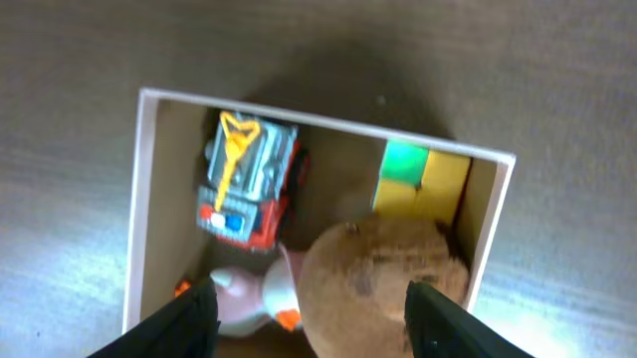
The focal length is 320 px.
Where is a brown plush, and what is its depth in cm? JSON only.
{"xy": [374, 254], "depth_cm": 16.2}
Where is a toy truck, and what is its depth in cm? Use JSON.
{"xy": [257, 157], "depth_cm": 19.5}
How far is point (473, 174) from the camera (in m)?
0.18
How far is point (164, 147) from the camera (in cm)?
19.4
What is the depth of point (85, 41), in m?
0.29
